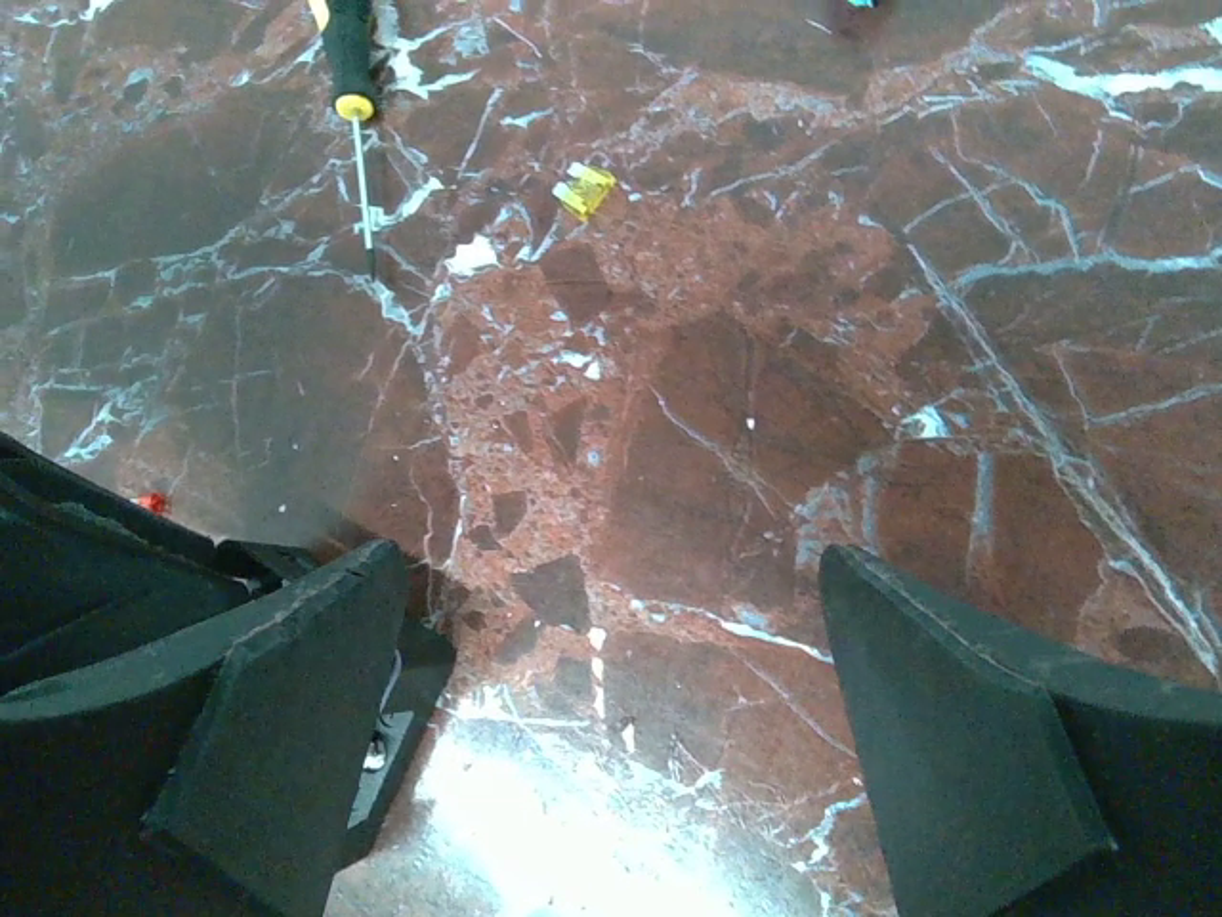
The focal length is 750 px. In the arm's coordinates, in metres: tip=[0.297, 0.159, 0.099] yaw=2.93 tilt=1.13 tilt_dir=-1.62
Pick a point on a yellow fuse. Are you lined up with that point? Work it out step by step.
Yellow fuse: pixel (585, 190)
Going straight down, the gripper lands at: (694, 584)
Offset right in the image ≈ -0.035 m
Offset up in the image ≈ 0.139 m
Image right, in the arm's axes = (cos(yaw), sin(yaw)) = (cos(2.93), sin(2.93)) = (-0.978, 0.210)
Image up, in the arm's axes = (-sin(yaw), cos(yaw)) = (-0.210, -0.978)
Move = offset right * image right + offset up * image up = -0.035 * (-0.978, 0.210) + 0.139 * (-0.210, -0.978) = (0.005, -0.143) m
Target = tip + move = (0.297, 0.159) + (0.005, -0.143) = (0.302, 0.016) m
Distance to move = sqrt(0.005^2 + (-0.143)^2) = 0.143 m
Lined up (within 0.02 m)? 0.143 >= 0.02, so no
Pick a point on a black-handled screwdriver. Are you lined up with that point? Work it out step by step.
Black-handled screwdriver: pixel (350, 58)
Going straight down, the gripper lands at: (694, 584)
Offset right in the image ≈ -0.131 m
Offset up in the image ≈ 0.210 m
Image right, in the arm's axes = (cos(yaw), sin(yaw)) = (cos(2.93), sin(2.93)) = (-0.978, 0.210)
Image up, in the arm's axes = (-sin(yaw), cos(yaw)) = (-0.210, -0.978)
Move = offset right * image right + offset up * image up = -0.131 * (-0.978, 0.210) + 0.210 * (-0.210, -0.978) = (0.084, -0.233) m
Target = tip + move = (0.297, 0.159) + (0.084, -0.233) = (0.381, -0.074) m
Distance to move = sqrt(0.084^2 + (-0.233)^2) = 0.248 m
Lined up (within 0.02 m)? 0.248 >= 0.02, so no
